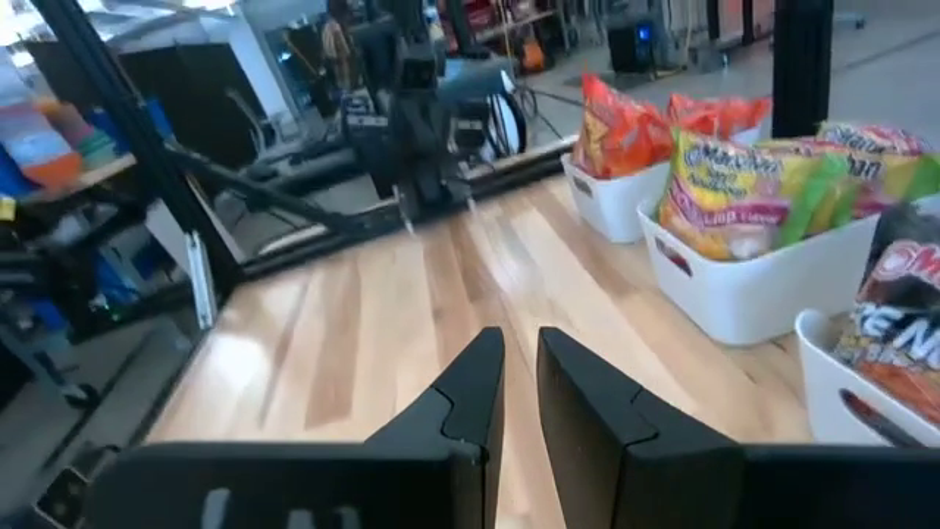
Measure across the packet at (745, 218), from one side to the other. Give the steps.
Actual size ≈ 8.1 cm
Edge pixels: (739, 259), (758, 148)
Size in the image = √((758 − 739)² + (259 − 148)²) = 113 px
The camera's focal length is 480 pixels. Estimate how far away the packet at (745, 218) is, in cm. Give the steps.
Distance = focal length × actual size ÷ size in the image = 480 × 8.1 ÷ 113 = 34.4 cm
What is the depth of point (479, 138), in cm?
62.1
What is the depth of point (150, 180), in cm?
67.2
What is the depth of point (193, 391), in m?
0.508
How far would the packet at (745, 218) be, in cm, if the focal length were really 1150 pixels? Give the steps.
Distance = focal length × actual size ÷ size in the image = 1150 × 8.1 ÷ 113 = 82.4 cm
